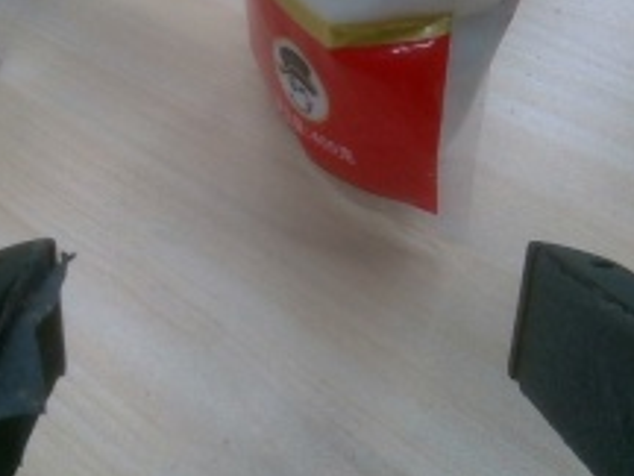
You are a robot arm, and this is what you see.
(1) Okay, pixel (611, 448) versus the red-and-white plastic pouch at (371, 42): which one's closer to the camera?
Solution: Pixel (611, 448)
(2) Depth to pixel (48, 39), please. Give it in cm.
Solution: Roughly 22.6 cm
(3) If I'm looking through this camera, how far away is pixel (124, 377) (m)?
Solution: Roughly 0.145 m
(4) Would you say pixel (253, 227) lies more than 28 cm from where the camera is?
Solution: No
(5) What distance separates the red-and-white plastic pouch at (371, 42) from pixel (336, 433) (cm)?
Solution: Roughly 8.1 cm
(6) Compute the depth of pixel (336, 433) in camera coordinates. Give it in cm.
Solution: Roughly 14.0 cm
